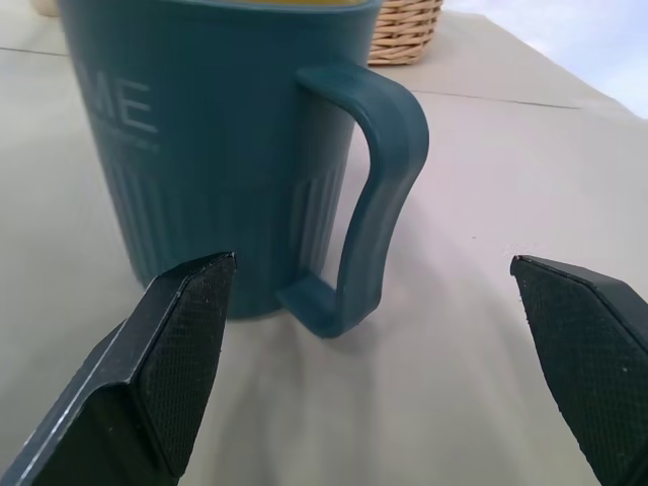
Estimate how far from the lens the point at (397,295) is. (in cm) Return JSON. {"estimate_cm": 15.0}
Estimate how far from the lens the point at (140,307) is. (in cm) Return JSON. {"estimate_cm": 6.8}
Estimate how far from the lens the point at (257,341) is. (in cm) Return JSON. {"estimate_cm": 12.9}
Estimate how far from the lens the point at (180,368) is. (in cm) Return JSON. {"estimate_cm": 6.8}
Estimate how far from the lens the point at (291,423) is. (in cm) Return JSON. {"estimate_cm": 11.0}
